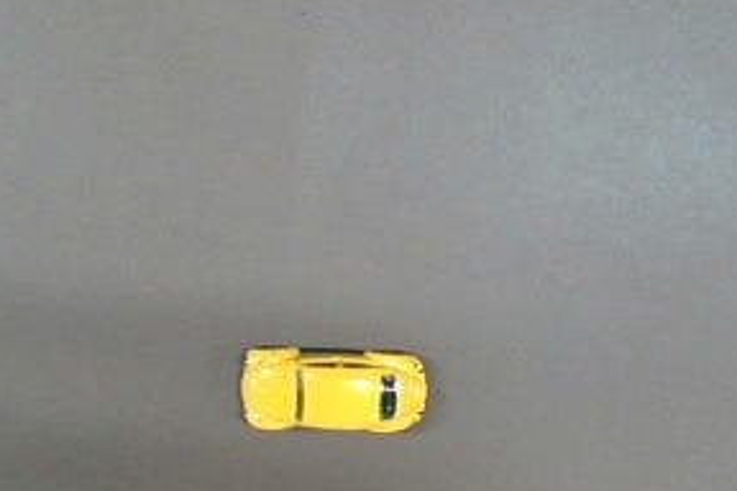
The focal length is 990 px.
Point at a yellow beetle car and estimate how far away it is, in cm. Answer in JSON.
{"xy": [298, 387], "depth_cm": 54.1}
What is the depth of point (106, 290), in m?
0.586
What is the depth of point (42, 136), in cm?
57.3
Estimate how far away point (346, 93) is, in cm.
55.9
